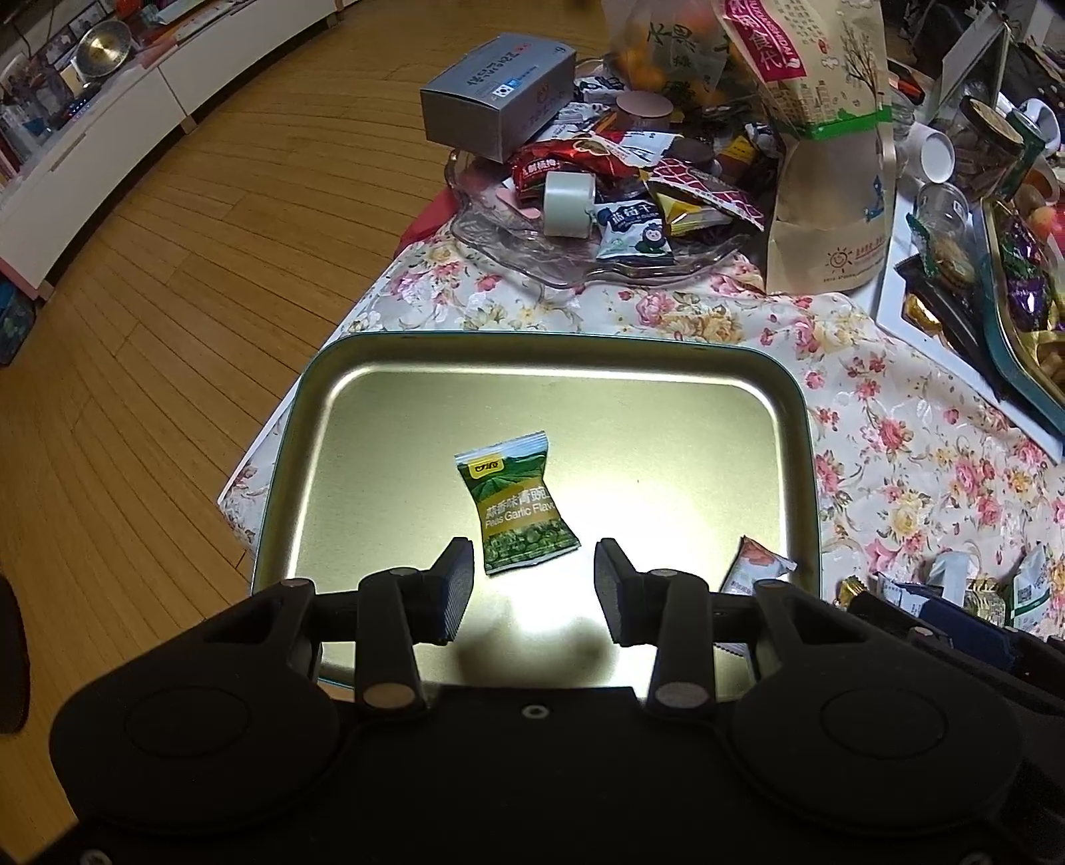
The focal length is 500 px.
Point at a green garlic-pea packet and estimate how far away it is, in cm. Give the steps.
Pixel: (516, 511)
Opposite edges: (499, 443), (534, 565)
Size in the image = √((534 − 499)² + (565 − 443)²) = 127 px
Real size ≈ 6.8 cm
Depth = focal length × real size ÷ size in the image = 500 × 6.8 ÷ 127 = 26.8 cm
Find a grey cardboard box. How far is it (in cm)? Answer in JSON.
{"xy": [496, 97], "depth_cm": 29.2}
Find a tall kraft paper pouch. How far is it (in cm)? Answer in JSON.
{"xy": [829, 200], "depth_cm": 25.5}
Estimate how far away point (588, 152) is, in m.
0.304
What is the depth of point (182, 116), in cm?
99.0
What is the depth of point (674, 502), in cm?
26.7
